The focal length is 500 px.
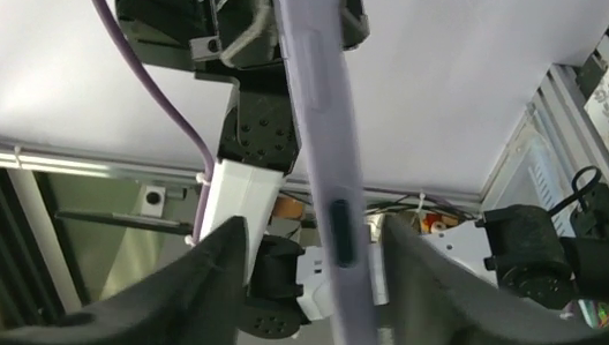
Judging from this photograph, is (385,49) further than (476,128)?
No

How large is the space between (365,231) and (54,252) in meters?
4.074

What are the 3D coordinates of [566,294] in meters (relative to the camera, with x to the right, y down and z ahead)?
(0.244, 0.114, 0.459)

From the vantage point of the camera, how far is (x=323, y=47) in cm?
10.9

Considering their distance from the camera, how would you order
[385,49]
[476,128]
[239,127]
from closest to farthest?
[239,127] → [385,49] → [476,128]

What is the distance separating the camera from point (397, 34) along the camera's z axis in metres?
0.665

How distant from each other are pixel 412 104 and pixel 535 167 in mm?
199

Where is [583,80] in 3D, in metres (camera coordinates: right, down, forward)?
(0.366, -0.122, 0.640)

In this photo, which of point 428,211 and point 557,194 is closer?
point 557,194

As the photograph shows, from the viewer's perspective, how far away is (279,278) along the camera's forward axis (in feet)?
1.711

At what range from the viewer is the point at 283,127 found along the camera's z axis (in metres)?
0.335

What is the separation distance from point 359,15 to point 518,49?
1.752ft

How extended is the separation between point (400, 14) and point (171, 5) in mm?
423

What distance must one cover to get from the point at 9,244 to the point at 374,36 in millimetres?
3387

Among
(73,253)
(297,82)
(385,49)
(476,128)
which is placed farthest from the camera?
(73,253)

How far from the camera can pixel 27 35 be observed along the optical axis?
69.8cm

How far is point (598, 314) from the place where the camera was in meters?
0.533

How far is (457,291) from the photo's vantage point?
84mm

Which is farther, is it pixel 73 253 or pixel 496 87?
pixel 73 253

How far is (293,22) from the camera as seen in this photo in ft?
0.349

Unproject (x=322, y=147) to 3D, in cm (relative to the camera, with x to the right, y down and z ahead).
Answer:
(0.4, -0.6, 11.6)

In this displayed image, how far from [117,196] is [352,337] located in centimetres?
357.0

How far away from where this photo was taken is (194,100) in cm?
76.7
